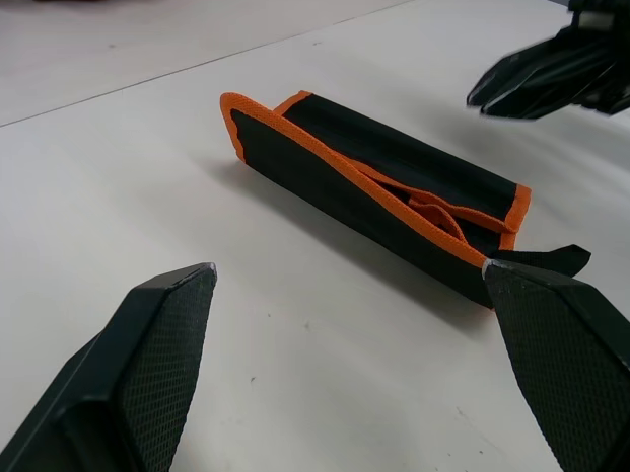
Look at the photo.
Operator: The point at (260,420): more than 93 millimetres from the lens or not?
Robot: yes
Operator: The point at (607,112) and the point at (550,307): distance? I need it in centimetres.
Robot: 22.0 centimetres
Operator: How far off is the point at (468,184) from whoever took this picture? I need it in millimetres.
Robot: 242 millimetres
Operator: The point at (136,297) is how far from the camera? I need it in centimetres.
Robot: 7.2 centimetres
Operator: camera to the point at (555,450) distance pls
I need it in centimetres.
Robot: 7.3 centimetres
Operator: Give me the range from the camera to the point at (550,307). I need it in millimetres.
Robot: 73 millimetres
